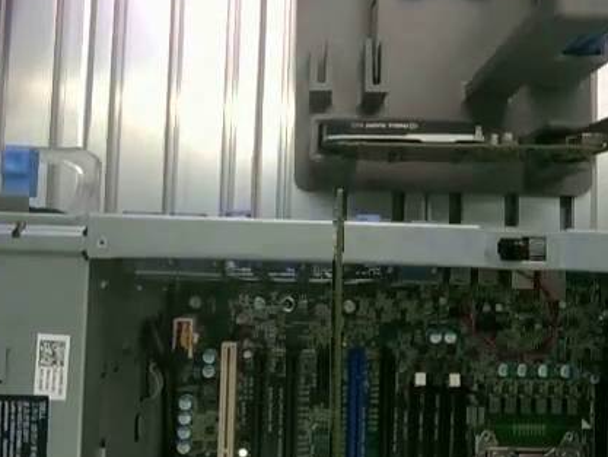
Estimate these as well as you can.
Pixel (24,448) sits 0.22 m from the camera.
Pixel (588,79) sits 0.41 m from the camera.
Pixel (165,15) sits 0.41 m from the camera.
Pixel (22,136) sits 0.40 m from the camera.
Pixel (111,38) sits 0.41 m from the camera.
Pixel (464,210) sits 0.40 m from the camera.
